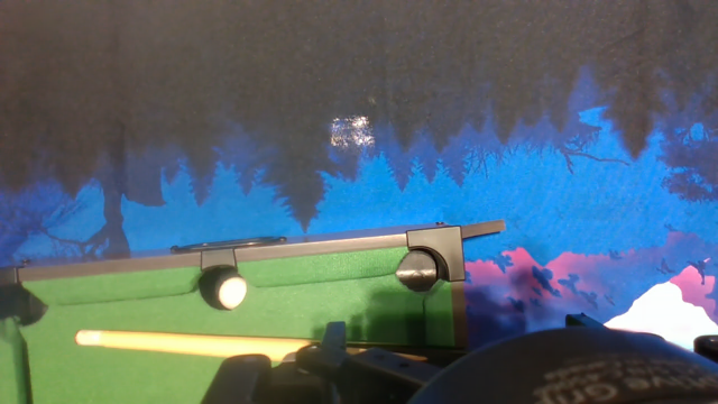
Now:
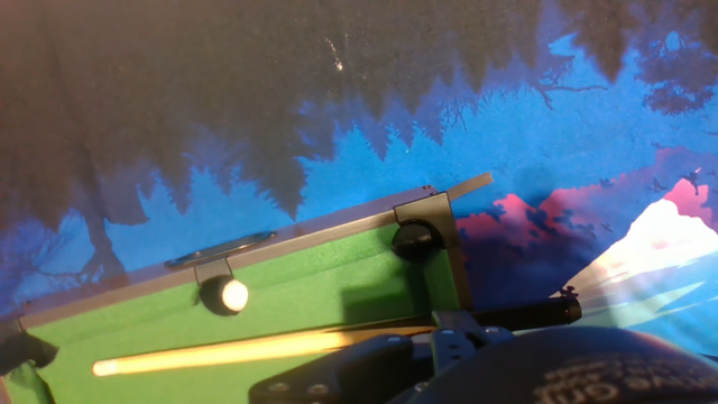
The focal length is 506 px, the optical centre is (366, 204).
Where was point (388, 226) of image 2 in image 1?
[398, 248]
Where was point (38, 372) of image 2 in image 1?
[21, 329]
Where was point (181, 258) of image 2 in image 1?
[187, 246]
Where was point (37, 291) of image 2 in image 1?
[39, 252]
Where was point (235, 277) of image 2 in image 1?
[238, 270]
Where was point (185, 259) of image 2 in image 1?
[192, 246]
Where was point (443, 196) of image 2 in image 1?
[456, 230]
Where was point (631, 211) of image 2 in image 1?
[635, 288]
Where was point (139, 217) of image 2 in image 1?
[156, 199]
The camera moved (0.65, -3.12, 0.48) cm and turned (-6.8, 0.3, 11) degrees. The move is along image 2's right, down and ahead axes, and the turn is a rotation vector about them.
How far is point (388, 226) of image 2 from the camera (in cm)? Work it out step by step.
Match in image 1: (398, 248)
Lens distortion: small
Corrected for the turn = (398, 248) rotated by (6.8, -0.3, -11) degrees = (397, 182)
Shift in y = 182 - 226 = -44 px
Pixels from centre = 182 - 204 = -22 px
Depth = (focal length * move down - pixels from centre * move ahead) / shift = (506 * (-3.12) - (-22) * 0.48) / (-44) = (-1578.72 - (-10.56)) / (-44) = -1568.16 / (-44) = 35.6 cm
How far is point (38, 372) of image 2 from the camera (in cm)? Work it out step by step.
Match in image 1: (21, 329)
Lens distortion: small
Corrected for the turn = (21, 329) rotated by (6.8, -0.3, -11) degrees = (51, 329)
Shift in y = 329 - 372 = -43 px
Pixels from centre = 329 - 204 = 125 px
Depth = (focal length * move down - pixels from centre * move ahead) / shift = (506 * (-3.12) - 125 * 0.48) / (-43) = (-1578.72 - 60) / (-43) = -1638.72 / (-43) = 38.1 cm
